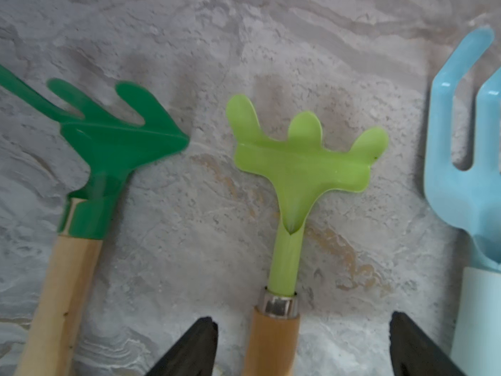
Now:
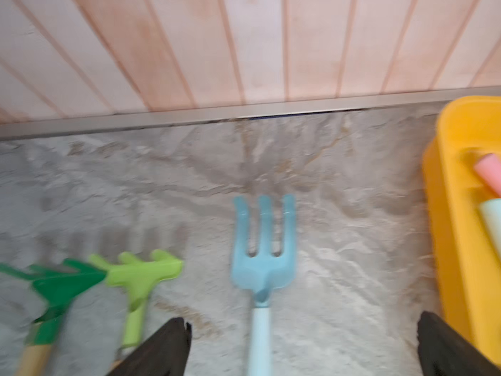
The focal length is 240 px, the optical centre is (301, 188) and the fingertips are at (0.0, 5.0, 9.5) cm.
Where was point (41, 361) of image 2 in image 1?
[87, 264]
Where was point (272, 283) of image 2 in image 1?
out of view
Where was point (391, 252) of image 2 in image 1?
out of view
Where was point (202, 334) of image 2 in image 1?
[357, 284]
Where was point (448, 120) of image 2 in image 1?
out of view
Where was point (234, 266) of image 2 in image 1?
[428, 180]
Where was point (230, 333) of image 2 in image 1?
[406, 295]
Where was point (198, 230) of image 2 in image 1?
[353, 97]
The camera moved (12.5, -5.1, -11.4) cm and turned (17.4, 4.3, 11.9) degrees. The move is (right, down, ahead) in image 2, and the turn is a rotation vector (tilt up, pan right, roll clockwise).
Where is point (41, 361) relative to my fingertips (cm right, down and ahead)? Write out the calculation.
Same point in image 1: (87, 264)
Lens distortion: small, but non-square pixels can throw off triangulation
Depth ~ 20.1 cm
Right of the camera ~ -22.0 cm
Down from the camera ~ 13.6 cm
From the fingertips = (right, down, depth) - fingertips = (-22.0, 13.6, 20.1) - (0.0, 5.0, 9.5) = (-22.0, 8.6, 10.6) cm
Would the fingertips close on that exact spot? no
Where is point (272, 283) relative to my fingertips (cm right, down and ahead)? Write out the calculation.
Same point in image 1: out of view, so can't triangulate
Depth ~ 23.1 cm
Right of the camera ~ -2.8 cm
Down from the camera ~ 8.6 cm
From the fingertips = (right, down, depth) - fingertips = (-2.8, 8.6, 23.1) - (0.0, 5.0, 9.5) = (-2.8, 3.6, 13.6) cm
Would the fingertips close on that exact spot? no
